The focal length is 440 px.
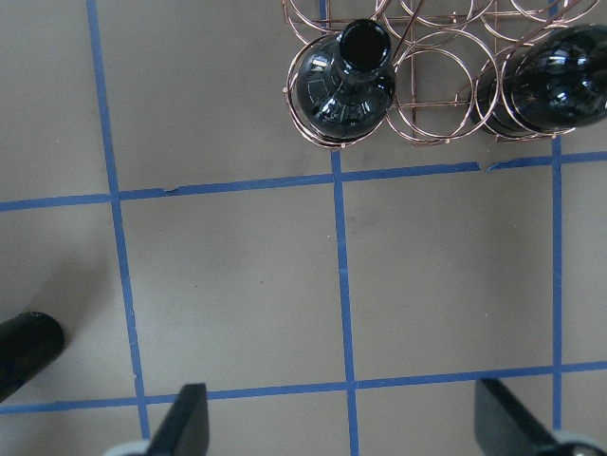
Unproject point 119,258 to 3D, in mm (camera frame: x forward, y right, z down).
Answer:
(489, -211, 37)

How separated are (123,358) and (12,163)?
24.8 centimetres

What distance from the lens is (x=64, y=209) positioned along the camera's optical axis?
0.482m

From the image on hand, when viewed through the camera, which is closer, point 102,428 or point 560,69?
point 560,69

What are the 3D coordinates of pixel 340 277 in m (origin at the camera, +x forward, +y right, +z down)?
(0.490, 0.035, 0.059)

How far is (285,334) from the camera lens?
1.637 ft

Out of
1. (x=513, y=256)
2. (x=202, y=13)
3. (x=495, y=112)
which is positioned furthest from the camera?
(x=513, y=256)

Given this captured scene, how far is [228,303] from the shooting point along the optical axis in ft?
1.622

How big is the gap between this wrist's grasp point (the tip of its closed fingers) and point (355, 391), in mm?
375

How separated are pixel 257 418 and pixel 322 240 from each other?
224 mm

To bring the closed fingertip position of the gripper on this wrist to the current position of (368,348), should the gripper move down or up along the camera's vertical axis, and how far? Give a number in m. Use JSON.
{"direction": "down", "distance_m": 0.080}

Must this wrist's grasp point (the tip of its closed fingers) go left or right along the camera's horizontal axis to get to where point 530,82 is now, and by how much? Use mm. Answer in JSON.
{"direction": "right", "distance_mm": 153}

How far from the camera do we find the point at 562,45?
301 mm

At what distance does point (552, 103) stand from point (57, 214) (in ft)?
1.601

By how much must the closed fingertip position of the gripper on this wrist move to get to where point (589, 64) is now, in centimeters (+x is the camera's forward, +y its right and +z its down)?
(12.3, 17.1, -16.5)

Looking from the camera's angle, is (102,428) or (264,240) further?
(102,428)

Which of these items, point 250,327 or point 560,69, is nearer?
point 560,69

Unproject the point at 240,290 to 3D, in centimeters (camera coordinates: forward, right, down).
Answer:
(49.2, -7.7, 7.3)

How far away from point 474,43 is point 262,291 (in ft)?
1.145

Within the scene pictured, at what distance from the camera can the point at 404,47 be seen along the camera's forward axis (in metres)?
0.458

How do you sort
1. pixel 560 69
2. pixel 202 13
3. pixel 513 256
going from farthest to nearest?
pixel 513 256, pixel 202 13, pixel 560 69

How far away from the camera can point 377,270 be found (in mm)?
489

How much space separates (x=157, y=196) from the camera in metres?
0.479

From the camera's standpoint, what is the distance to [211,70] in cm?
46.2

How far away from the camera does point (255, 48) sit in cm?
45.9

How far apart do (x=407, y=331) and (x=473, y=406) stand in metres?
0.121

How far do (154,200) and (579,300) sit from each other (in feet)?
1.600
